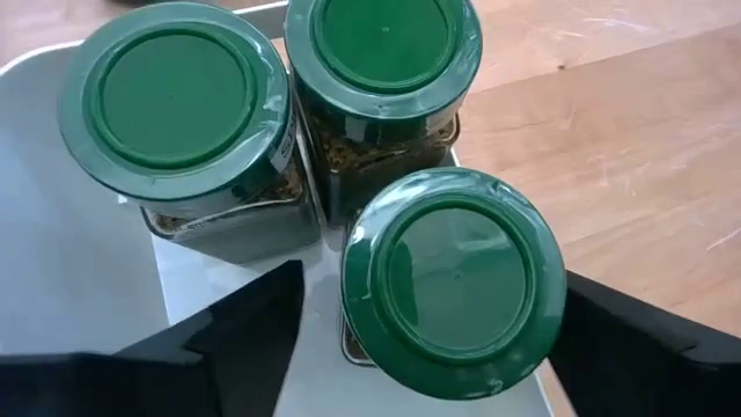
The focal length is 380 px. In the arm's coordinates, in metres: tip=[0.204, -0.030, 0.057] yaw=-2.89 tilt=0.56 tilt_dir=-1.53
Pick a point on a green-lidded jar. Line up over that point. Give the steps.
Green-lidded jar: at (454, 272)
Spot straight below the gripper: (408, 277)
Offset right in the image ≈ 0.001 m
Offset up in the image ≈ 0.000 m
Image right, in the arm's axes = (cos(yaw), sin(yaw)) = (cos(-2.89), sin(-2.89)) = (-0.969, -0.249)
Image up, in the arm's axes = (-sin(yaw), cos(yaw)) = (0.249, -0.969)
Move = offset right × image right + offset up × image up = 0.001 × (-0.969, -0.249) + 0.000 × (0.249, -0.969) = (-0.001, 0.000) m
New position = tip + move = (0.204, -0.030) + (-0.001, 0.000) = (0.203, -0.030) m
Distance to move = √((-0.001)² + 0.000²) = 0.001 m
Lined up before moving (within 0.02 m)? 0.001 < 0.02, so yes
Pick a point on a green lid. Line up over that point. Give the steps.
Green lid: at (176, 110)
Spot straight below the gripper: (408, 277)
Offset right in the image ≈ -0.054 m
Offset up in the image ≈ 0.031 m
Image right, in the arm's axes = (cos(yaw), sin(yaw)) = (cos(-2.89), sin(-2.89)) = (-0.969, -0.249)
Image up, in the arm's axes = (-sin(yaw), cos(yaw)) = (0.249, -0.969)
Move = offset right × image right + offset up × image up = -0.054 × (-0.969, -0.249) + 0.031 × (0.249, -0.969) = (0.060, -0.017) m
New position = tip + move = (0.204, -0.030) + (0.060, -0.017) = (0.264, -0.047) m
Distance to move = √(0.060² + (-0.017)²) = 0.062 m
Lined up before moving (within 0.02 m)? 0.062 ≥ 0.02, so no
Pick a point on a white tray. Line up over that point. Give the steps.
White tray: at (158, 277)
Spot straight below the gripper: (408, 277)
Offset right in the image ≈ -0.100 m
Offset up in the image ≈ 0.002 m
Image right, in the arm's axes = (cos(yaw), sin(yaw)) = (cos(-2.89), sin(-2.89)) = (-0.969, -0.249)
Image up, in the arm's axes = (-sin(yaw), cos(yaw)) = (0.249, -0.969)
Move = offset right × image right + offset up × image up = -0.100 × (-0.969, -0.249) + 0.002 × (0.249, -0.969) = (0.097, 0.023) m
New position = tip + move = (0.204, -0.030) + (0.097, 0.023) = (0.301, -0.007) m
Distance to move = √(0.097² + 0.023²) = 0.100 m
Lined up before moving (within 0.02 m)? 0.100 ≥ 0.02, so no
